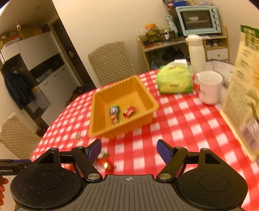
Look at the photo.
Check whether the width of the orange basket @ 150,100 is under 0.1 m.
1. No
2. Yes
1
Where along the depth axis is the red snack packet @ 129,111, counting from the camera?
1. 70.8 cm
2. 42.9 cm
2
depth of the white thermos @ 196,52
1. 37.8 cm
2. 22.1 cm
1
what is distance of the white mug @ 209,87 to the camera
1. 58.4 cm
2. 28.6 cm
2
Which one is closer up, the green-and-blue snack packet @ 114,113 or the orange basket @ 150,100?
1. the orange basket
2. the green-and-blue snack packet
1
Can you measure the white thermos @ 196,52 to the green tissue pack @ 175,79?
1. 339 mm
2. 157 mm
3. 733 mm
2
